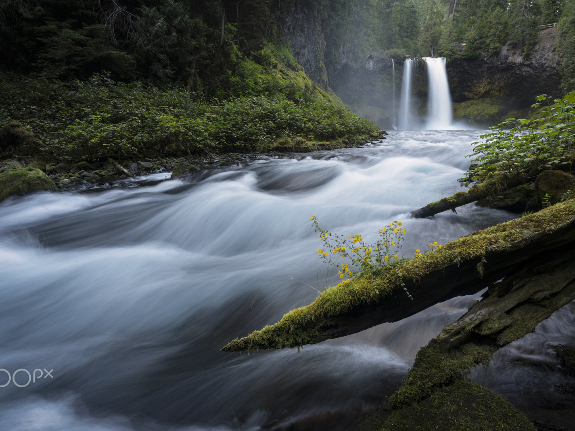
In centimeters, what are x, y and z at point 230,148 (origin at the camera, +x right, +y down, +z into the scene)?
(-231, -266, 1116)

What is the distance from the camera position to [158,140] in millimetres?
9288

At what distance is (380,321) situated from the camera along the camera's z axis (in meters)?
2.05

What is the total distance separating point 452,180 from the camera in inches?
270

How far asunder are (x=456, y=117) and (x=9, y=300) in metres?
39.2

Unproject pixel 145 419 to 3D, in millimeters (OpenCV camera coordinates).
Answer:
(-1065, 1520, 2058)

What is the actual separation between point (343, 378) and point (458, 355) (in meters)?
0.95

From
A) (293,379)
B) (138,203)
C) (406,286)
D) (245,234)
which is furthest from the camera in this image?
(138,203)

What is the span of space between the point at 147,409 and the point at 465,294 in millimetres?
2620

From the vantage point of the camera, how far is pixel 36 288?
134 inches

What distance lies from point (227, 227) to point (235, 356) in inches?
116

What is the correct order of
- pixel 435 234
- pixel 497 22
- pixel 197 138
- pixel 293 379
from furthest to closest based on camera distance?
1. pixel 497 22
2. pixel 197 138
3. pixel 435 234
4. pixel 293 379

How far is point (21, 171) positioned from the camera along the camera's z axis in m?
6.66

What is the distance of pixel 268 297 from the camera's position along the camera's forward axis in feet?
11.1

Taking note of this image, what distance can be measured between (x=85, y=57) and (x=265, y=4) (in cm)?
1281

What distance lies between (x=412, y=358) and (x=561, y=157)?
3.10m

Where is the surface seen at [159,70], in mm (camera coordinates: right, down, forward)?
(-6148, -6972, 13283)

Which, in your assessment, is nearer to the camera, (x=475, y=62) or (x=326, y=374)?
(x=326, y=374)

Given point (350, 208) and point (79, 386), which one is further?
point (350, 208)

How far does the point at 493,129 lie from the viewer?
440 cm

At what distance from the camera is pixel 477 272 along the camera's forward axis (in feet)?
6.96

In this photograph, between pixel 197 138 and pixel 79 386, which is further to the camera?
pixel 197 138

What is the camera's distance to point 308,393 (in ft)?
7.26
